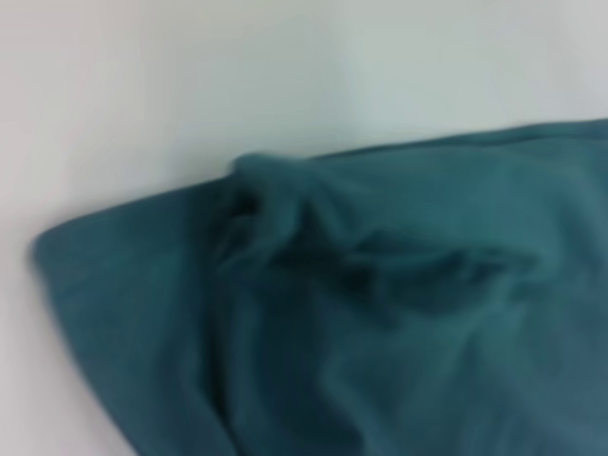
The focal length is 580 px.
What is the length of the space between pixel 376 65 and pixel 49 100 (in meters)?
0.184

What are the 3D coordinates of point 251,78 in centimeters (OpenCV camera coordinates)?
(-2.2, -7.3, 27.9)

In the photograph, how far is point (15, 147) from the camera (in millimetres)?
212

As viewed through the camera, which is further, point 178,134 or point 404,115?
point 404,115

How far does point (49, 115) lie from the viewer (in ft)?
0.726

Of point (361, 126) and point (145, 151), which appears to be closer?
point (145, 151)

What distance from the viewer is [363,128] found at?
31.2 cm

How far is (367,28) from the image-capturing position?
1.108ft

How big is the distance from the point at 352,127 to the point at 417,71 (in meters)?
0.075

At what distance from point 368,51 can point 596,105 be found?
0.238 metres

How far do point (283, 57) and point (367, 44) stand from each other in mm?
64

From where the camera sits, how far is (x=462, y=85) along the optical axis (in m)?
0.375

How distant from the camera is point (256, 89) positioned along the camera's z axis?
0.916 feet

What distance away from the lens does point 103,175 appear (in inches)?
8.87

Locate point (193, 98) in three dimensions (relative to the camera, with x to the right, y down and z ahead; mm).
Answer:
(-46, -59, 258)

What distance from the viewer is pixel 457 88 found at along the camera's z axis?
14.59 inches

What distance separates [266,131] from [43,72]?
0.321 feet

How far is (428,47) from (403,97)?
5.2 centimetres

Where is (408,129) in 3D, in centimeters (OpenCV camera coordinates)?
(6.3, -5.8, 33.2)

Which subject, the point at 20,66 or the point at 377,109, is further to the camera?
the point at 377,109

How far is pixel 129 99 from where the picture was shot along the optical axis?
240 millimetres
